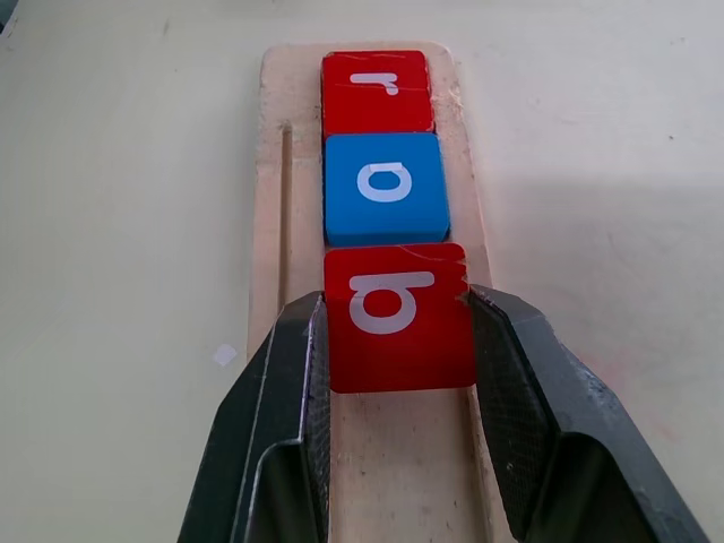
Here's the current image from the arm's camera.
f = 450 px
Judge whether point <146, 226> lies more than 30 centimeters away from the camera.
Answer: no
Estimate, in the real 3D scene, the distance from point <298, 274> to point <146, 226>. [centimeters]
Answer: ~4.6 centimeters
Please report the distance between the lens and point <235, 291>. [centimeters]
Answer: ~11.4 centimeters
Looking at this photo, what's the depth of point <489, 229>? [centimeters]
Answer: ~12.2 centimeters
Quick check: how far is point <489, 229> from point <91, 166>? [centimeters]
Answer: ~11.6 centimeters
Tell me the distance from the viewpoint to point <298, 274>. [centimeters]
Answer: ~11.1 centimeters
